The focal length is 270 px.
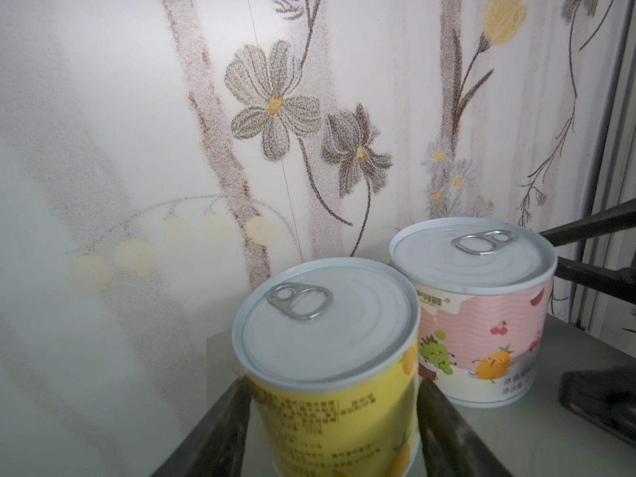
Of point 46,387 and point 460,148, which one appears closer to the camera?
point 46,387

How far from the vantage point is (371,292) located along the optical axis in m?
0.115

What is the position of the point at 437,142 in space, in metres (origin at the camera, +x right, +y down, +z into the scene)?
(0.162, -0.122, 0.352)

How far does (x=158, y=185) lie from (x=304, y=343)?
22.6cm

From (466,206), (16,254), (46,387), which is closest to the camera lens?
(16,254)

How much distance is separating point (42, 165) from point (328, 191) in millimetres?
249

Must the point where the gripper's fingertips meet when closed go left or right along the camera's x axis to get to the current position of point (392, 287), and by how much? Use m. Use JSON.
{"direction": "right", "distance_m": 0.028}

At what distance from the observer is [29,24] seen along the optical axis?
0.198 meters

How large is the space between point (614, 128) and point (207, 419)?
0.713 metres

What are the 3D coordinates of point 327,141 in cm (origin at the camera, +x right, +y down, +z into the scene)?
(1.2, -10.2, 29.9)

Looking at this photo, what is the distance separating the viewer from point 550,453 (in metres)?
0.103

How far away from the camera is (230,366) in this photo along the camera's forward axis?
0.178 m

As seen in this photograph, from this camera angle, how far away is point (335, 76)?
0.926 ft

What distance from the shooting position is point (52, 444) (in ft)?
0.917

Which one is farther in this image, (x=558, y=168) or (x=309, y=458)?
(x=558, y=168)

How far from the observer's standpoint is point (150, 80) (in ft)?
0.753

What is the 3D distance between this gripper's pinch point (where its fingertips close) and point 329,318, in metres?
0.023

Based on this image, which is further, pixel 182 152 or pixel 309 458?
pixel 182 152

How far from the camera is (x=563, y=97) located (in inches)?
16.21

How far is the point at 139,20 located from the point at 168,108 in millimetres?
61

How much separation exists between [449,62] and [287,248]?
29.7 centimetres

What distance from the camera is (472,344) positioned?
0.374ft

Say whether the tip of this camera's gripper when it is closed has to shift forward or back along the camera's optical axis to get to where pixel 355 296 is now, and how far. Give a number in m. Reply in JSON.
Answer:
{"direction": "forward", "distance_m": 0.019}

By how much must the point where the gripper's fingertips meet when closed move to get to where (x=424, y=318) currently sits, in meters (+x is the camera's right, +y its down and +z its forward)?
(0.045, -0.015, 0.028)

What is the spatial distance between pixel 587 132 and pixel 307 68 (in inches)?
21.31

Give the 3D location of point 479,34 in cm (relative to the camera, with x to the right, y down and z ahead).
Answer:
(20.8, -24.5, 32.7)

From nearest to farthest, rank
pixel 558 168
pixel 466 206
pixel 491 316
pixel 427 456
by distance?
1. pixel 427 456
2. pixel 491 316
3. pixel 466 206
4. pixel 558 168
